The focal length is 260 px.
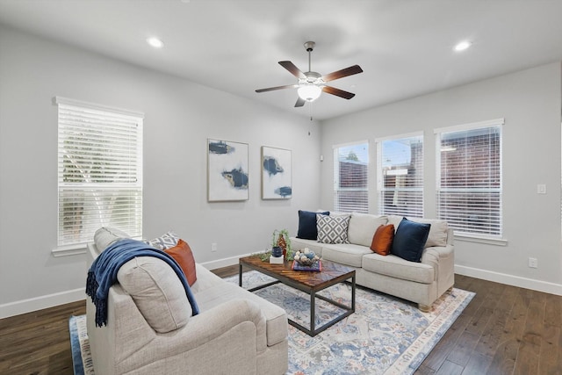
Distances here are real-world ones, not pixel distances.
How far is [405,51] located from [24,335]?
4.70 meters

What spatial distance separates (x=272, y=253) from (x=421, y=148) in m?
3.22

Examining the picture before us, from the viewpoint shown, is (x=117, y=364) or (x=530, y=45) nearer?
(x=117, y=364)

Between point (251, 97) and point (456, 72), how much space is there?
9.98 ft

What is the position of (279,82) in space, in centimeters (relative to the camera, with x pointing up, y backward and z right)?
(155, -387, -2)

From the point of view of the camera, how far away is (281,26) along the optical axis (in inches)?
101

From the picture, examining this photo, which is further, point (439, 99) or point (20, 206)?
point (439, 99)

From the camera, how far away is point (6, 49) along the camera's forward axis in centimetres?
259

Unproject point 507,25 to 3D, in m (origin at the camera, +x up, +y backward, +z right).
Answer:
(1.55, -2.51, 2.17)

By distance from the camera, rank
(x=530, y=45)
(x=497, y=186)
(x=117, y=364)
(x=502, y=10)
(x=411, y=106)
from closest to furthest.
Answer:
(x=117, y=364)
(x=502, y=10)
(x=530, y=45)
(x=497, y=186)
(x=411, y=106)

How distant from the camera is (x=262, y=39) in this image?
9.12 ft

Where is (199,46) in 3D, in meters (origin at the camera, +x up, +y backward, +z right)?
(1.57, -2.93, -0.91)

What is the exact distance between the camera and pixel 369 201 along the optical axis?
5.14 metres

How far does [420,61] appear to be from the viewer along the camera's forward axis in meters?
3.23

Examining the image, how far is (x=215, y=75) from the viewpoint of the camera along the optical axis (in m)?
3.65

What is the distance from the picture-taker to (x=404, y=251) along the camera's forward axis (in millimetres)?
3004

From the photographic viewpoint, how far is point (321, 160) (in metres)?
5.97

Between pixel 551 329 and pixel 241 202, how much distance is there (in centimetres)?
392

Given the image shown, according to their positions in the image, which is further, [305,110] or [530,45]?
[305,110]

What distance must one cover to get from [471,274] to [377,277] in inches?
71.4

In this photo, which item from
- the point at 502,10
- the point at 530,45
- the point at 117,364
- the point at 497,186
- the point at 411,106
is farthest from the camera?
the point at 411,106

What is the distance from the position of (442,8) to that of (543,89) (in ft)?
7.23

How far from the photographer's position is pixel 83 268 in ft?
9.87
